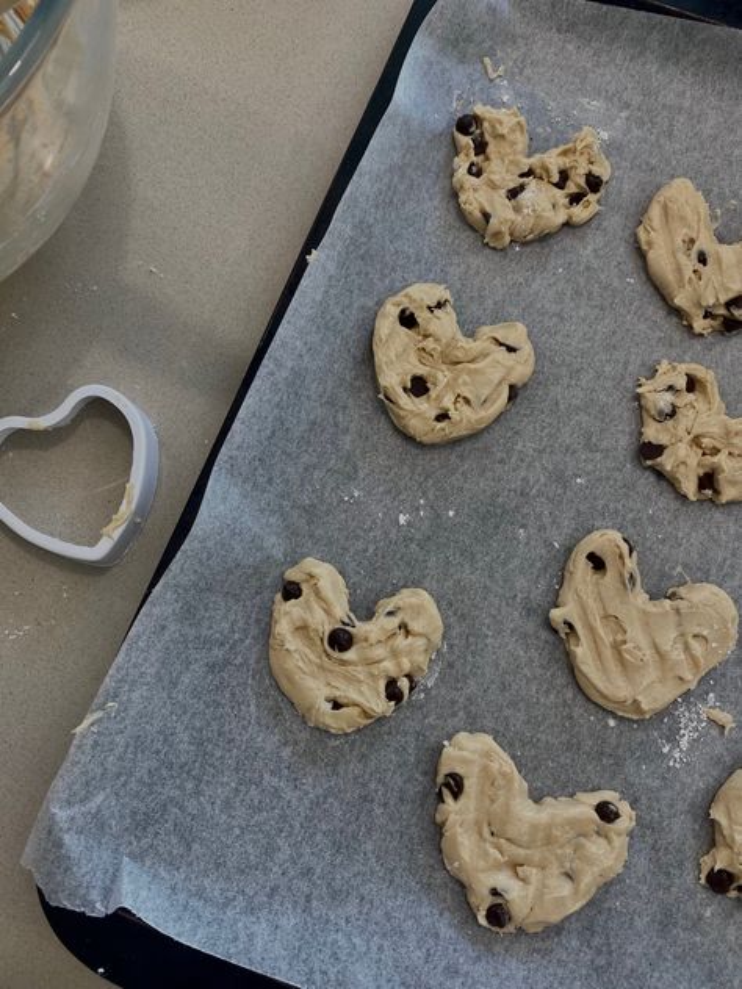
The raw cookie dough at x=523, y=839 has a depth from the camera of 49.9 centimetres.
